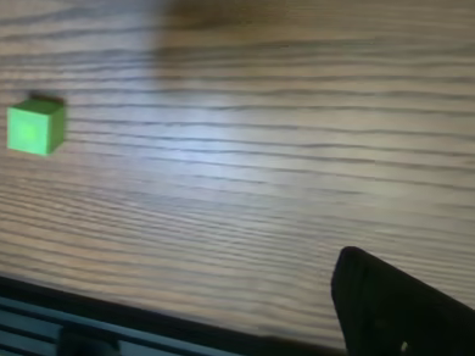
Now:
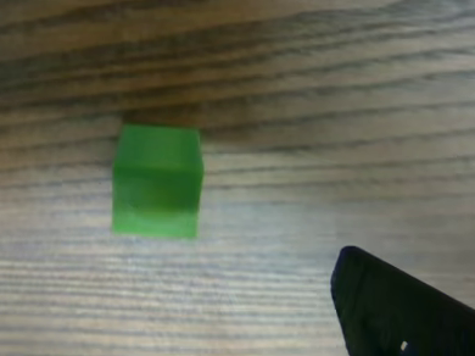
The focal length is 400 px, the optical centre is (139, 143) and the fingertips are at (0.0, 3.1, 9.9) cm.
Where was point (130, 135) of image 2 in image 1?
[29, 104]
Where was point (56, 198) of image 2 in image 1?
out of view
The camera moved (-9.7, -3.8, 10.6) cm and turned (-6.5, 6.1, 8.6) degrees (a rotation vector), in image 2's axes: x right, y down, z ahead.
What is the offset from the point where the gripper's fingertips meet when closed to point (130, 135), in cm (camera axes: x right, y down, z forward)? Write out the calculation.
Match in image 1: (29, 104)
Lens distortion: small
With the camera's turn undone = (29, 104) rotated by (6.5, -6.1, -8.6) degrees = (-29, 77)
Parallax in x = -29 − 130 = -159 px
Pixels from centre = -29 − 139 = -168 px
Depth = (focal length × move right − pixels from centre × move ahead) / parallax = (400 × (-9.7) − (-168) × 10.6) / (-159) = (-3880 − (-1780.8)) / (-159) = -2099.2 / (-159) = 13.2 cm
Right of the camera = (x − centre x) × depth / focal length = (130 − 139) × 13.2 / 400 = -0.3 cm
Down from the camera = (y − centre y) × depth / focal length = (135 − 143) × 13.2 / 400 = -0.3 cm
Offset = (right, down, depth) − fingertips = (-0.3, -0.3, 13.2) − (0.0, 3.1, 9.9) = (-0.3, -3.4, 3.3) cm
Between the fingers? no
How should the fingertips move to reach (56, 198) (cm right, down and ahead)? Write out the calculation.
Match in image 1: out of view, so can't triangulate
Depth ≈ 15.1 cm
Right of the camera = (x − centre x) × depth / focal length = (56 − 139) × 15.1 / 400 = -3.1 cm
Down from the camera = (y − centre y) × depth / focal length = (198 − 143) × 15.1 / 400 = 2.1 cm
Offset = (right, down, depth) − fingertips = (-3.1, 2.1, 15.1) − (0.0, 3.1, 9.9) = (-3.1, -1.0, 5.2) cm
Between the fingers? no
